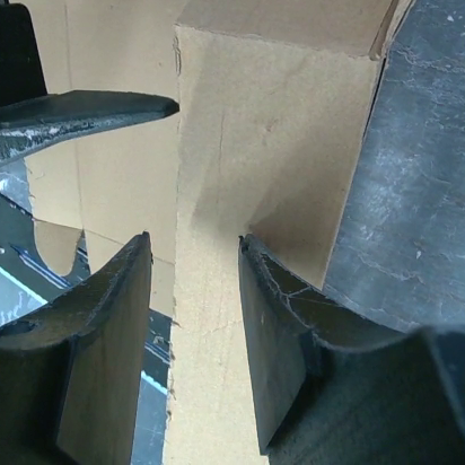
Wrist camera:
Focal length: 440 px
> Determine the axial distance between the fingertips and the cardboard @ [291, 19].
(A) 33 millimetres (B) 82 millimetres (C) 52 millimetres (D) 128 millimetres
A
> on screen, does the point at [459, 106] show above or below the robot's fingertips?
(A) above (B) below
A
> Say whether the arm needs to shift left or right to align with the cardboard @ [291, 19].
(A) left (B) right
B
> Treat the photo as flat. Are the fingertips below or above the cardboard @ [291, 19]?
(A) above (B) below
B
